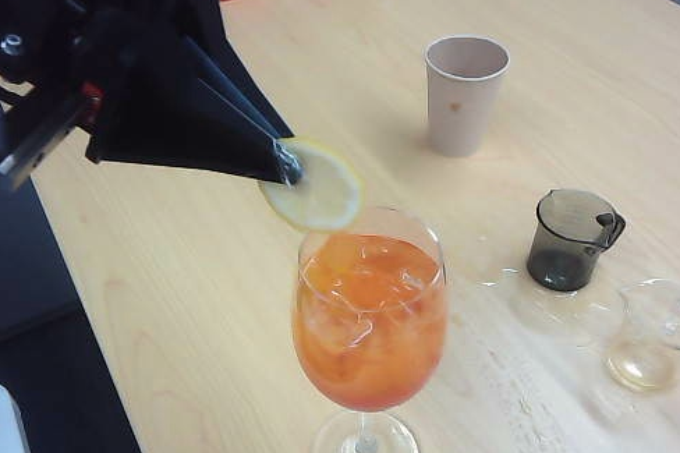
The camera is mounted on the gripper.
Operator: In which direction, left or right, would the paper cup travel across the frame if it were brought toward the middle?
Robot: left
Operator: If a marble started at the paper cup and rolled straight toward the right edge of the photo, would it cross the photo's centre line?
Robot: no
